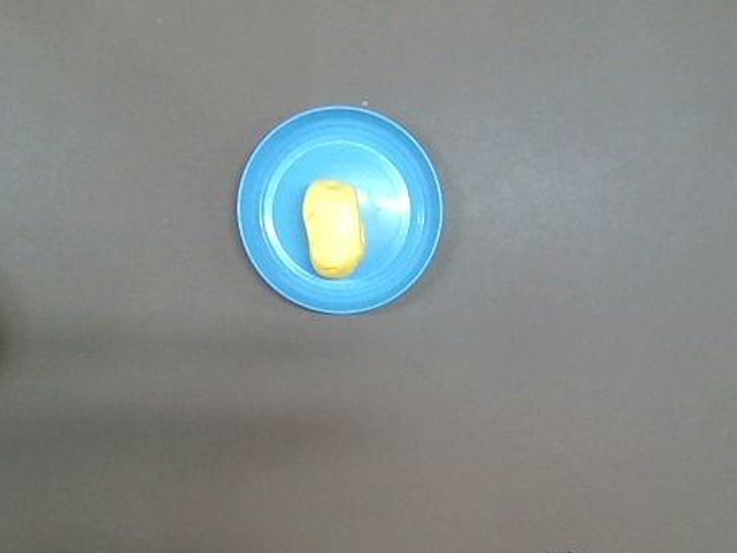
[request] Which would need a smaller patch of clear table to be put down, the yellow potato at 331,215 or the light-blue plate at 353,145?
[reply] The yellow potato.
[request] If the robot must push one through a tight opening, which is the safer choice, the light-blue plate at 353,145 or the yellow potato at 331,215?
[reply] The yellow potato.
